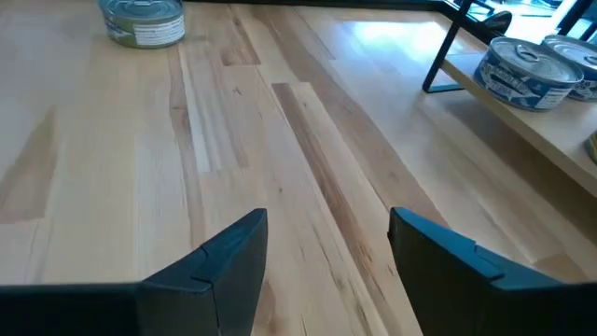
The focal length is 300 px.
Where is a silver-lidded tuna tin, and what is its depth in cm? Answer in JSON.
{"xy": [527, 76], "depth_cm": 26.3}
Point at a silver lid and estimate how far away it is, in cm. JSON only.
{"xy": [519, 52], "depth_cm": 29.1}
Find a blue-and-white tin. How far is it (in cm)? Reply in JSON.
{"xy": [576, 50], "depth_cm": 31.8}
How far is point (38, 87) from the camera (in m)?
0.266
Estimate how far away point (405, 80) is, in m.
0.382
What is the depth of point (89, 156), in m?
0.223
